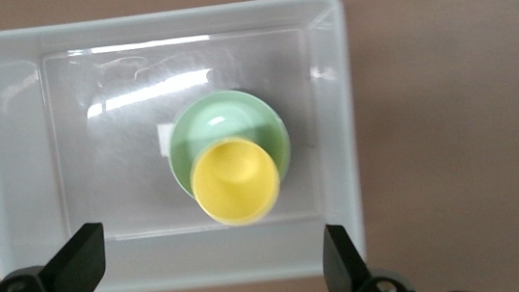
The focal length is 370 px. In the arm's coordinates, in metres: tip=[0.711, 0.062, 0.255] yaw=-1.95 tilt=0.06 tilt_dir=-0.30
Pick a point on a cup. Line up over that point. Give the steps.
Cup: at (235, 181)
Where the gripper would land: (228, 166)
Error right in the picture: about 0.006 m
Error up in the picture: about -0.016 m
Picture right, in the arm's axes = (cos(yaw), sin(yaw)) = (cos(-1.95), sin(-1.95)) = (-0.370, -0.929)
Picture up, in the arm's axes = (-sin(yaw), cos(yaw)) = (0.929, -0.370)
Move = error right * picture right + error up * picture up = 0.006 * (-0.370, -0.929) + (-0.016) * (0.929, -0.370) = (-0.017, 0.000) m
Goal = tip + move = (0.711, 0.062) + (-0.017, 0.000) = (0.694, 0.062) m
Length of the move = sqrt((-0.017)^2 + 0.000^2) = 0.017 m
Lined up before the move (within 0.02 m)? 0.017 < 0.02, so yes
